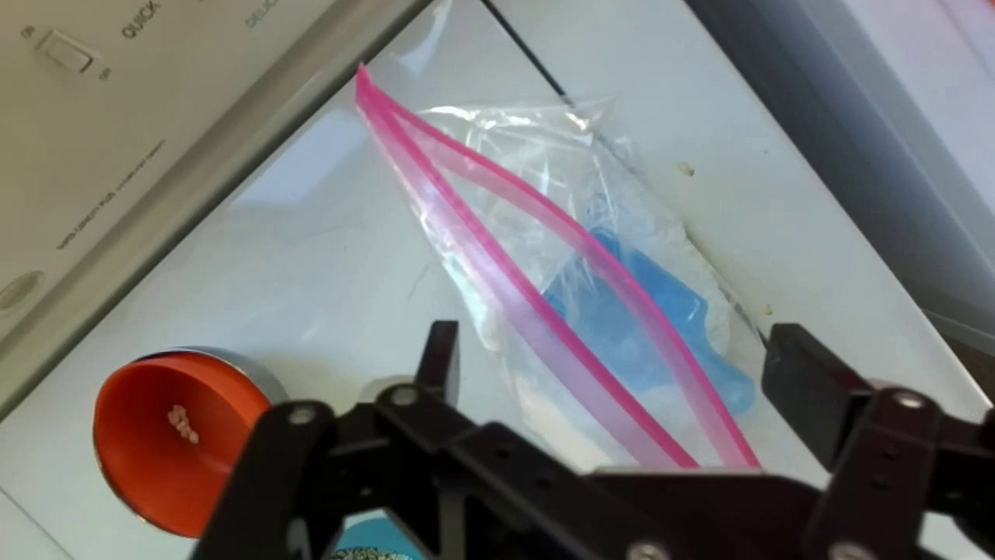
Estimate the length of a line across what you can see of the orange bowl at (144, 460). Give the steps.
Actual span ≈ 11.3 cm
Edges: (124, 502), (220, 350)
Span in pixels = √((220 − 124)² + (502 − 350)²) = 180 px
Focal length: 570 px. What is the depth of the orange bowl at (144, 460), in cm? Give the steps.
Depth = focal length × actual span / span in pixels = 570 × 11.3 / 180 = 35.8 cm
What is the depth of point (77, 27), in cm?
25.3
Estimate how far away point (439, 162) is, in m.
0.35
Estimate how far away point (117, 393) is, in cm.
35.1
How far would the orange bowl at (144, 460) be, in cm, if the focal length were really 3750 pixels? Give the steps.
Depth = focal length × actual span / span in pixels = 3750 × 11.3 / 180 = 235.4 cm
